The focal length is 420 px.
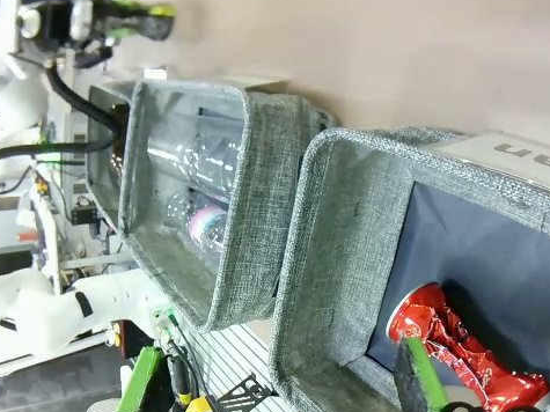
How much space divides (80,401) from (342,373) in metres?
3.61

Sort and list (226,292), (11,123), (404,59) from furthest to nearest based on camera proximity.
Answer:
1. (11,123)
2. (226,292)
3. (404,59)

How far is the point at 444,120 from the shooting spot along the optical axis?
0.29 meters

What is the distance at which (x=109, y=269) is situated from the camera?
7.938 feet

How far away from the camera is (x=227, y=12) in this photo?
501 mm

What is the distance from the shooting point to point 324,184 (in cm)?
29.3

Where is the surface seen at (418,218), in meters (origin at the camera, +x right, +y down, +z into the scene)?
(0.107, 0.008, 0.302)

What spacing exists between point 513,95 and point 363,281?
0.19 metres

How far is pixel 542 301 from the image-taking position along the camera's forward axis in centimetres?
22.8

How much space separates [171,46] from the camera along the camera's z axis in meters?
0.63

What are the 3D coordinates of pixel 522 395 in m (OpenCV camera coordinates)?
(0.154, 0.113, 0.209)

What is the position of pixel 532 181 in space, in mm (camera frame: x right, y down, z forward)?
(121, -14, 174)

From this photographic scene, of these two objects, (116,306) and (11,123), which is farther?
(116,306)

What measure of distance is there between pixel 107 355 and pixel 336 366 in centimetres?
387.0

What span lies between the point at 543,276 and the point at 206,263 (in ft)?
1.26

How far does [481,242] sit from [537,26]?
154 millimetres

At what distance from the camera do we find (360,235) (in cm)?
33.6

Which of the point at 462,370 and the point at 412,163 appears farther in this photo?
the point at 412,163

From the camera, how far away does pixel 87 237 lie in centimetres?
243.2

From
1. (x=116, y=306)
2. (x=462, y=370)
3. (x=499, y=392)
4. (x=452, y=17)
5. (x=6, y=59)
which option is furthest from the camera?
(x=116, y=306)

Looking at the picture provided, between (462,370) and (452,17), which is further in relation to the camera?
(452,17)

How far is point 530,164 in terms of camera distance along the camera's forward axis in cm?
19.5

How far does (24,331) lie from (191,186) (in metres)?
0.51
